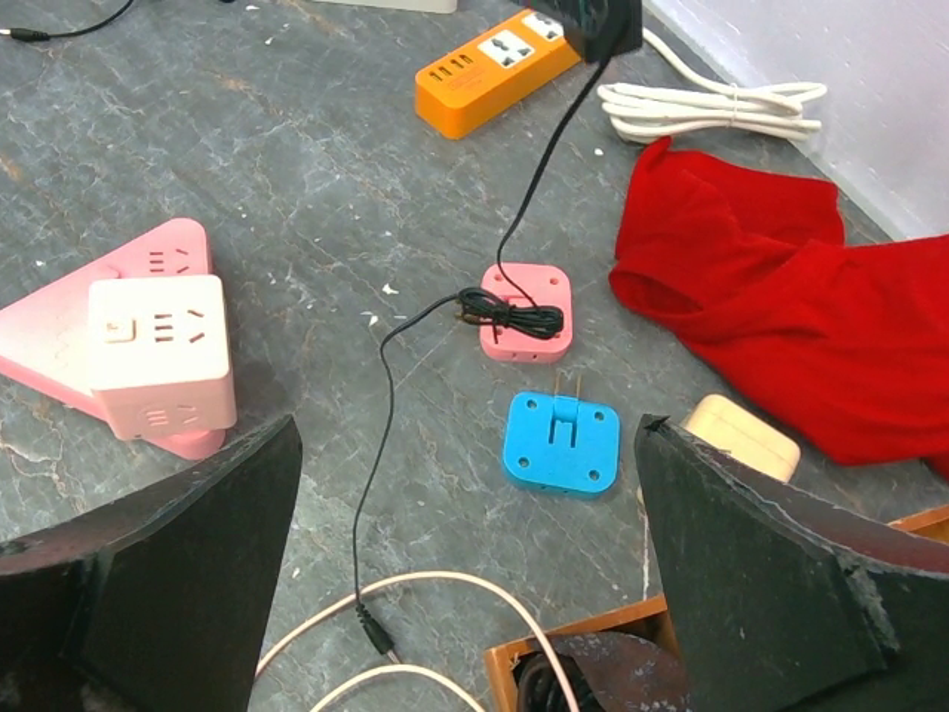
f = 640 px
If a plan requires the pink socket block at pixel <544, 282> to be left of the gripper in the camera view, is that requirement met?
Answer:
no
Reading the picture upward from its lower edge, which comes last, the orange power strip or the pink socket block at pixel <544, 282>?
Answer:
the orange power strip
If air were blown at the red cloth at pixel <911, 347> from the outside inward toward the photo's middle, which way would the red cloth at pixel <911, 347> be pushed, right or left?
Answer:
left
Working up from the photo's lower edge, would the pink socket block at pixel <544, 282> be met later than the orange power strip?
Answer:
no
